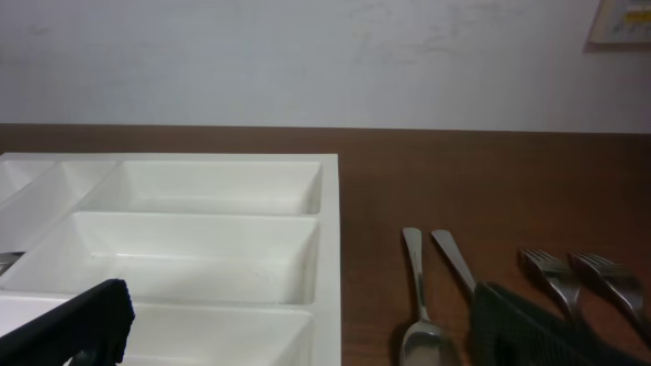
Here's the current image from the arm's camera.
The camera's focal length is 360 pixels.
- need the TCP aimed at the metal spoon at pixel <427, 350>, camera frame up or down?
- down
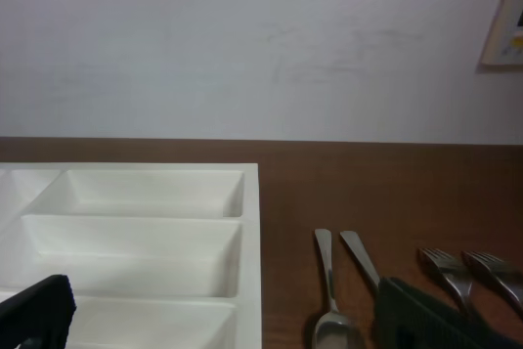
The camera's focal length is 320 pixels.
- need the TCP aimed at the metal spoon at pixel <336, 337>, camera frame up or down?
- down
